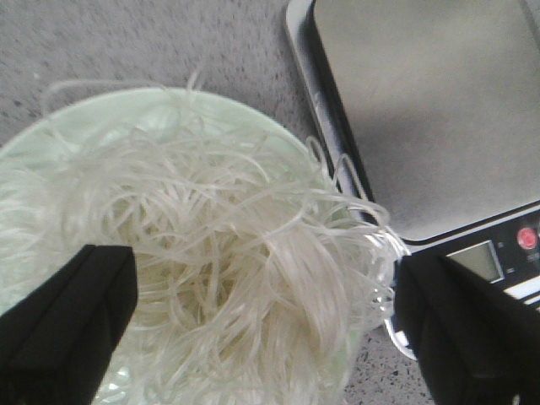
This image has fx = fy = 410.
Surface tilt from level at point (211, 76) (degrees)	0
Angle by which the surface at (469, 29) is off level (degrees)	1
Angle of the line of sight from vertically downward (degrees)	15
